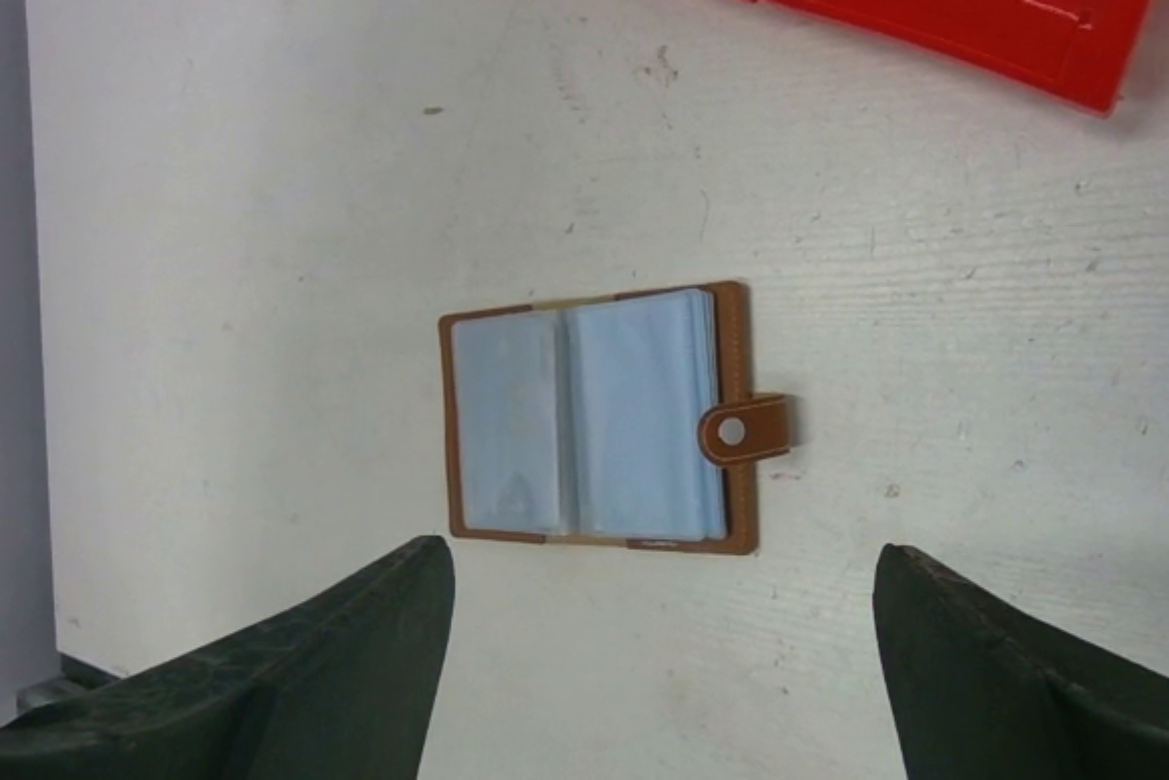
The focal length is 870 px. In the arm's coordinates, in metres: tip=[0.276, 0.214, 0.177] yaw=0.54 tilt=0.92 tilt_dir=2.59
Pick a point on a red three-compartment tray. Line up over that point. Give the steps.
Red three-compartment tray: at (1041, 25)
Spot straight below the gripper: (933, 465)
Gap right in the image ≈ 0.038 m
Gap up in the image ≈ 0.125 m
Image right, in the arm's axes = (cos(yaw), sin(yaw)) = (cos(0.54), sin(0.54)) = (0.858, 0.514)
Image up, in the arm's axes = (-sin(yaw), cos(yaw)) = (-0.514, 0.858)
Move = gap right · image right + gap up · image up = 0.038 · (0.858, 0.514) + 0.125 · (-0.514, 0.858) = (-0.032, 0.127) m
New position = tip + move = (0.276, 0.214) + (-0.032, 0.127) = (0.244, 0.341) m
Length of the move = √((-0.032)² + 0.127²) = 0.131 m
Lined up to begin with (within 0.02 m)? 0.131 ≥ 0.02, so no
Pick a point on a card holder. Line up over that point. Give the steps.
Card holder: at (738, 430)
Spot straight below the gripper: (933, 465)
Gap right in the image ≈ -0.059 m
Gap up in the image ≈ 0.012 m
Image right, in the arm's axes = (cos(yaw), sin(yaw)) = (cos(0.54), sin(0.54)) = (0.858, 0.514)
Image up, in the arm's axes = (-sin(yaw), cos(yaw)) = (-0.514, 0.858)
Move = gap right · image right + gap up · image up = -0.059 · (0.858, 0.514) + 0.012 · (-0.514, 0.858) = (-0.057, -0.020) m
New position = tip + move = (0.276, 0.214) + (-0.057, -0.020) = (0.219, 0.194) m
Length of the move = √((-0.057)² + (-0.020)²) = 0.060 m
Lined up to begin with (within 0.02 m)? 0.060 ≥ 0.02, so no
